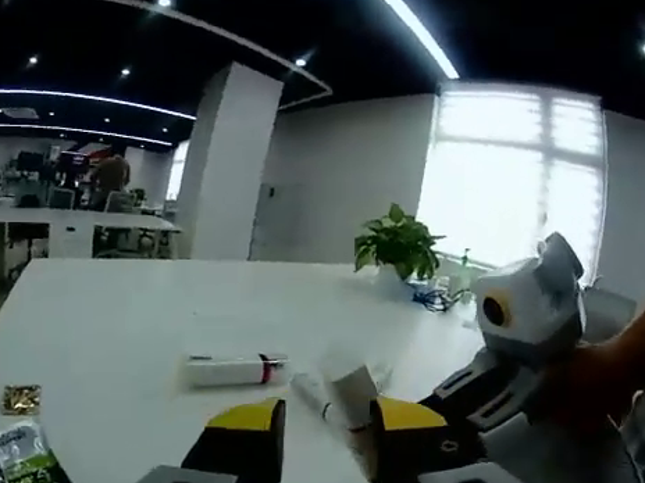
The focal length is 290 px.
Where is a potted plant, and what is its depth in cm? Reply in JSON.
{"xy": [398, 246], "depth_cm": 114.9}
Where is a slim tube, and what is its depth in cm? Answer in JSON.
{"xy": [310, 392], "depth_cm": 38.6}
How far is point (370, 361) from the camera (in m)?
0.56
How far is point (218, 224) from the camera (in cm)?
281.7
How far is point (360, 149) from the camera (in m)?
2.98
